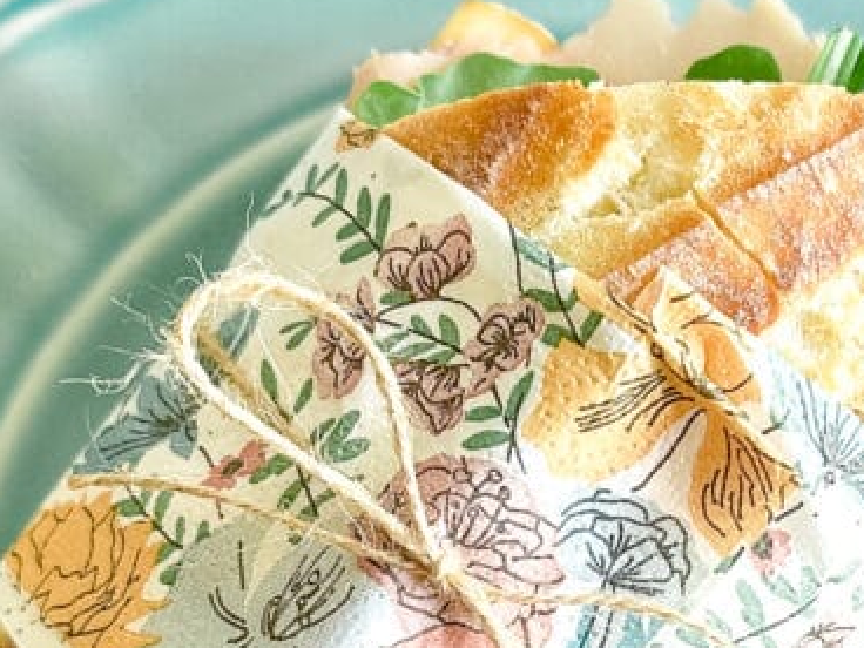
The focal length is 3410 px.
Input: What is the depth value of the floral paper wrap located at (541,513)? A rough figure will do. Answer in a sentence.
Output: The floral paper wrap located at (541,513) lies at roughly 48 centimetres from the camera.
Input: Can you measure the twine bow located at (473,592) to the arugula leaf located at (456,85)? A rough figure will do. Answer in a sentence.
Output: In the real scene, the twine bow located at (473,592) and the arugula leaf located at (456,85) are separated by 10 centimetres, point to point.
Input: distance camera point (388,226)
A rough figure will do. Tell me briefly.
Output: Measured from the camera, point (388,226) is 49 centimetres away.
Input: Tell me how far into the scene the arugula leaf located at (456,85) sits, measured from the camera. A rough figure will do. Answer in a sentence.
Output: From where the picture was taken, the arugula leaf located at (456,85) is about 52 centimetres away.
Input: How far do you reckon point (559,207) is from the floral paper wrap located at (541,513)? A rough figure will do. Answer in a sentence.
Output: Measured point to point, point (559,207) and the floral paper wrap located at (541,513) are 5 centimetres apart.
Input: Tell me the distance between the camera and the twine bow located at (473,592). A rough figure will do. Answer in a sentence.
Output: The camera sees the twine bow located at (473,592) at a depth of 46 centimetres.
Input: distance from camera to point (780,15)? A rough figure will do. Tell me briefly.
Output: Looking through the camera, point (780,15) is about 54 centimetres away.
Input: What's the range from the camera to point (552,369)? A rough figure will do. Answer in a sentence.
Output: In this image, the depth of point (552,369) is roughly 48 centimetres.
